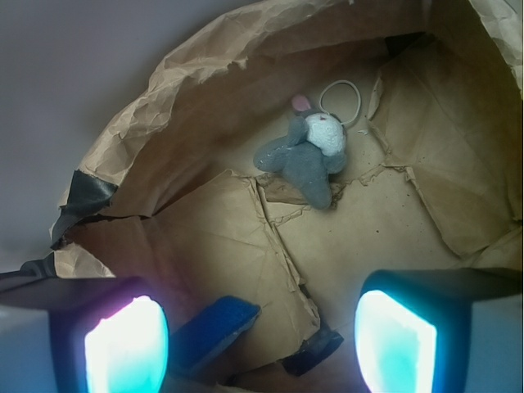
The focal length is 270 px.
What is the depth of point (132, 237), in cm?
18.6
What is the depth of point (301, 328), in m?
0.20
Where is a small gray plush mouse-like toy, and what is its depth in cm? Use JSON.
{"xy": [306, 155], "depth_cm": 16.9}
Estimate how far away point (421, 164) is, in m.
0.18
